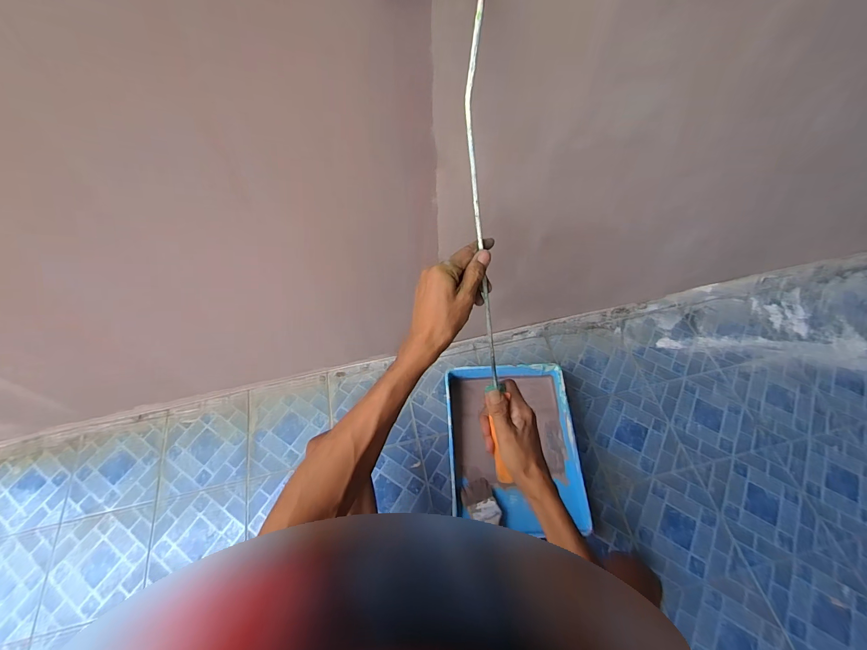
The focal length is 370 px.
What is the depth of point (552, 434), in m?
0.804
